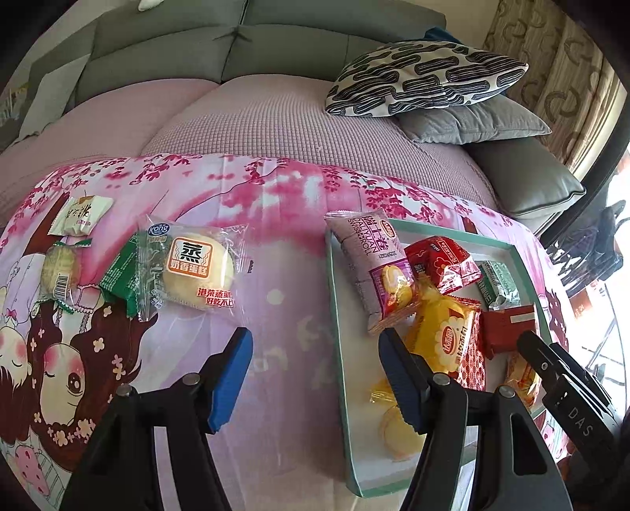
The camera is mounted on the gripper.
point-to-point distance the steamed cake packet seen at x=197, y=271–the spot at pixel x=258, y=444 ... 5 in
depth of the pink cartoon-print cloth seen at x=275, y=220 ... 9 in
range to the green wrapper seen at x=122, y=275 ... 6 in
